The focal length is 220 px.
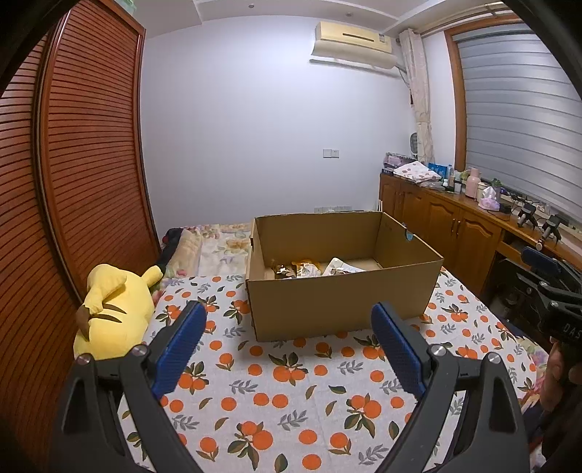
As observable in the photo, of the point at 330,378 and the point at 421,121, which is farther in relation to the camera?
the point at 421,121

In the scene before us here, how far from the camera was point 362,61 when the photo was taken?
5.321 ft

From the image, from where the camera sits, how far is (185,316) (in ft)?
0.31

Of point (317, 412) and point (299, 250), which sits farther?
point (299, 250)

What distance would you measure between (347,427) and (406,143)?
104.75 inches

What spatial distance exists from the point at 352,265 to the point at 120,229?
97.2 centimetres

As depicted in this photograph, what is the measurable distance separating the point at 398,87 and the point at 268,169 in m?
1.76

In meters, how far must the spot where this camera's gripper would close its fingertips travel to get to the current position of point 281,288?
0.15

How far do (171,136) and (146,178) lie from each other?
50.1cm

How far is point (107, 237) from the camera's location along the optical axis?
27.43 inches

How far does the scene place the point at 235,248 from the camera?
1.22 meters

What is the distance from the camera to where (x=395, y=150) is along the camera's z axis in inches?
84.40

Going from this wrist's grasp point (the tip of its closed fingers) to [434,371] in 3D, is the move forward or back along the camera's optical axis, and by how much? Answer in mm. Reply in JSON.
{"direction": "back", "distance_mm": 74}

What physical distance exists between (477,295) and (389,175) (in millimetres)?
1446

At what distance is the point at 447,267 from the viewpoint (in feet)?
4.60

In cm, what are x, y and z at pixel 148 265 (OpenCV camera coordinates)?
(-78.0, 13.3, 106.1)

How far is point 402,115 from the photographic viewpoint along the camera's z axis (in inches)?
77.65

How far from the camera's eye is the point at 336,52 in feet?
4.92

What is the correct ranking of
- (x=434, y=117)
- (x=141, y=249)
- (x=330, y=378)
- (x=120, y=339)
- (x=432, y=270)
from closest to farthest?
(x=330, y=378) → (x=432, y=270) → (x=120, y=339) → (x=141, y=249) → (x=434, y=117)

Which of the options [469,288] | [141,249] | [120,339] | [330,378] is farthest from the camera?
[469,288]

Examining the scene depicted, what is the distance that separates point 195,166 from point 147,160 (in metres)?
0.53

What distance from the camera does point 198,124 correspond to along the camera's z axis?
176.0cm

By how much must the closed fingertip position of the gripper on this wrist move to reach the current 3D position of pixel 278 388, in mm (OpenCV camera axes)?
(-14, 158, 116)

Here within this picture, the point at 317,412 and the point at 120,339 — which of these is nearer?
the point at 317,412

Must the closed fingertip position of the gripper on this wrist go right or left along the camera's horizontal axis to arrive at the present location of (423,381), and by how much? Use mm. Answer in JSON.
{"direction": "right", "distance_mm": 48}

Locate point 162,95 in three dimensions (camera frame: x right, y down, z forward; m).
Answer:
(-1.220, -1.404, 1.551)

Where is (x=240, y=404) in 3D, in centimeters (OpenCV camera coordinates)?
(-6.1, 20.5, 22.2)
